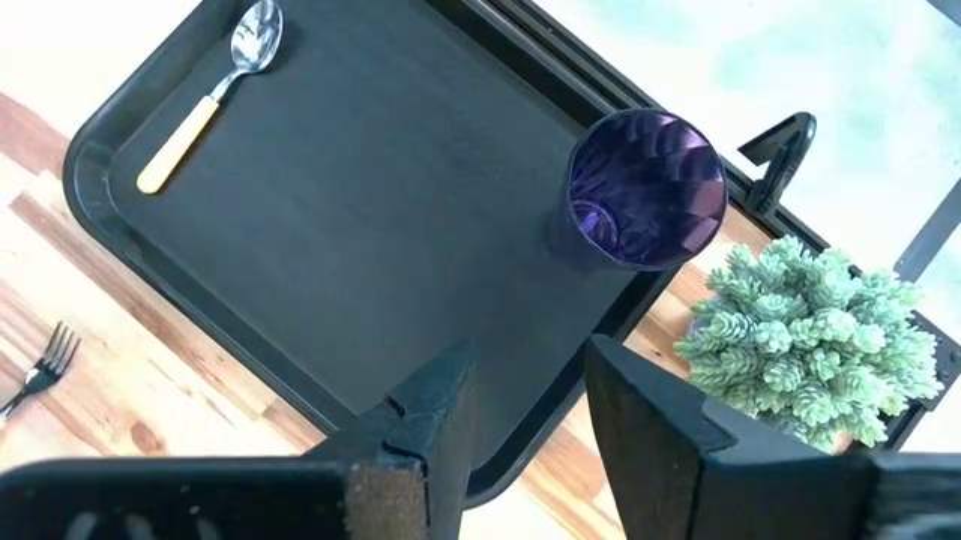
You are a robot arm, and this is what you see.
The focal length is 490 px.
With a tolerance of 5 centimetres, is the gripper pointed at the purple cup located at column 635, row 218? Answer: No.
Determine the left-right offset of the plant located at column 805, row 347 from the fingertips. No need to be exact. Answer: Right 18 centimetres.
Looking at the image, does the spoon located at column 256, row 42 sit to the right of the end effector? Answer: No.
